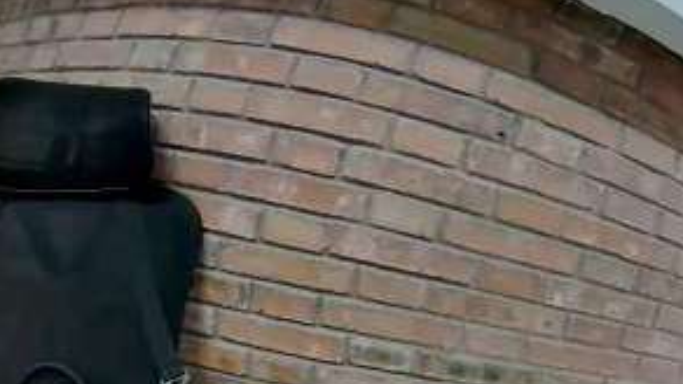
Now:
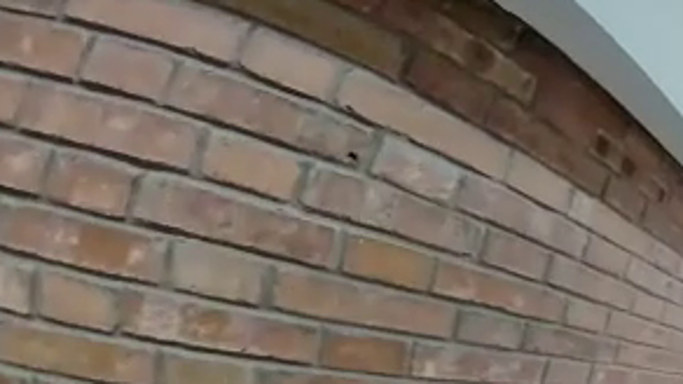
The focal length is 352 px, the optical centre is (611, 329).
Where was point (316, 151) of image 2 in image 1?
[474, 131]
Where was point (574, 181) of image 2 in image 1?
[679, 148]
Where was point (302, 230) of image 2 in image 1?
[466, 187]
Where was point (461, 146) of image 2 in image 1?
[583, 124]
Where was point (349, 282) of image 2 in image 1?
[500, 226]
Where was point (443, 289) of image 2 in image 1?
[571, 235]
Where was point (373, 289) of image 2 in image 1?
[517, 232]
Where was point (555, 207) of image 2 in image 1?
[663, 170]
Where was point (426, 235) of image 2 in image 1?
[558, 192]
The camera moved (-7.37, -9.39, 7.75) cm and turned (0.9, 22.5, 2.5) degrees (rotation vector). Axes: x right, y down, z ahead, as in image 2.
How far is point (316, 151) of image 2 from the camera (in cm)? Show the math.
Match in image 1: (474, 131)
Lens distortion: too large to triangulate
Depth by eye ≈ 29.9 cm
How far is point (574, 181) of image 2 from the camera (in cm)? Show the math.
Match in image 1: (679, 148)
Lens distortion: too large to triangulate
Depth by eye ≈ 56.4 cm
